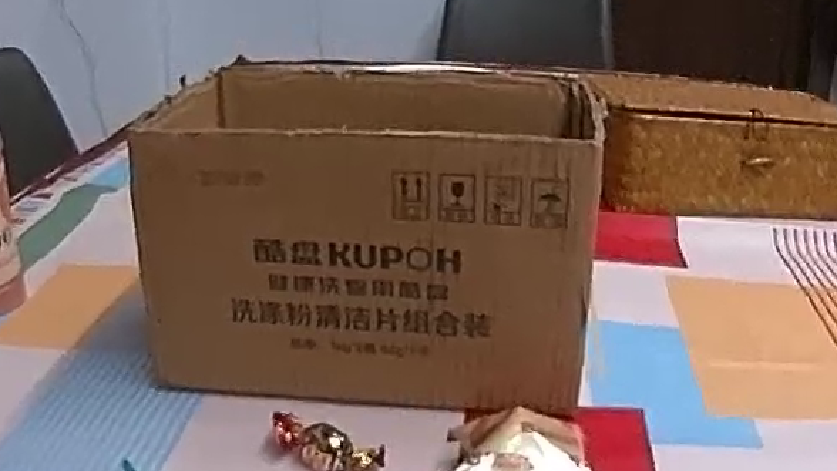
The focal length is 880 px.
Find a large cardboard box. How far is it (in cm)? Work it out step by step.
Position in the image: (343, 234)
Edges: (135, 220), (592, 244)
Apparent span = sqrt((592 - 135)^2 + (244 - 220)^2) = 458 px
True span: about 22.7 cm
Distance = focal length * true span / apparent span = 880 * 22.7 / 458 = 43.6 cm
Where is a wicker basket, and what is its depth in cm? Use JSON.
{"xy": [691, 144], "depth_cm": 72.7}
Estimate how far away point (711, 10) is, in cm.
250.4
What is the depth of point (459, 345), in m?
0.44
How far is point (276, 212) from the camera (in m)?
0.41
